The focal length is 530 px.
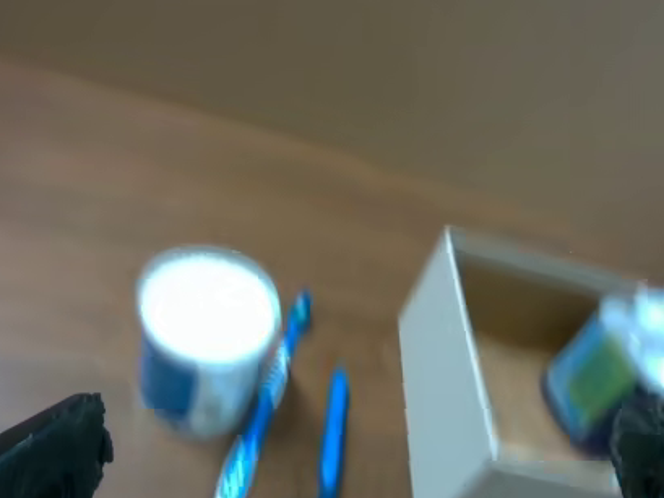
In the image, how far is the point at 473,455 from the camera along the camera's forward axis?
0.28 metres

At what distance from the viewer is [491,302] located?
0.43m

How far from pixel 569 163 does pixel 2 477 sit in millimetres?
693

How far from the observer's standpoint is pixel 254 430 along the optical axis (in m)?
0.33

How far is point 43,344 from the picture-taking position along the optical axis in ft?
1.14

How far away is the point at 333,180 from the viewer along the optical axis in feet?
1.99

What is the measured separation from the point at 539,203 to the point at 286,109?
1.173 feet

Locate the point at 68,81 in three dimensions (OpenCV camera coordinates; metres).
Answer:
(-0.296, -0.189, 0.604)

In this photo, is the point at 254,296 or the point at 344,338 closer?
the point at 254,296

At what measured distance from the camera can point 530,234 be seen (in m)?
0.65

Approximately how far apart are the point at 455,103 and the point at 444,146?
5.9 cm

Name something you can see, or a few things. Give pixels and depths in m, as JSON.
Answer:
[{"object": "jar", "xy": [206, 336], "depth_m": 0.291}]

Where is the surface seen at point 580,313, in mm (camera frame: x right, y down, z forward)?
(212, 56, 439)

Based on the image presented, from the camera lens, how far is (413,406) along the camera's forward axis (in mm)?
376

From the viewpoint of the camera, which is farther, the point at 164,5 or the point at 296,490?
the point at 164,5

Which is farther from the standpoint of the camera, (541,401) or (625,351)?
(541,401)

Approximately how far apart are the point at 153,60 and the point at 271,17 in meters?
0.15

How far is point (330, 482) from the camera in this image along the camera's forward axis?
31.9 centimetres
